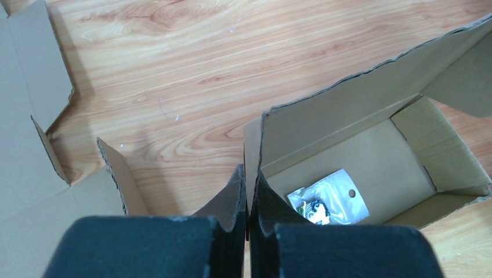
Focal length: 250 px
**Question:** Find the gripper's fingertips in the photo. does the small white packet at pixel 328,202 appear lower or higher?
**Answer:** The small white packet at pixel 328,202 is lower in the photo.

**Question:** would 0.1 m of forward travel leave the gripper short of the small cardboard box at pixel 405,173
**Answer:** No.

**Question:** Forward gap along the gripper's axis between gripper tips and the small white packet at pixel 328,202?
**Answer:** I'd say 0.019 m.

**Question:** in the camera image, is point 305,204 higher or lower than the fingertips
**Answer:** Point 305,204 is lower in the camera image.

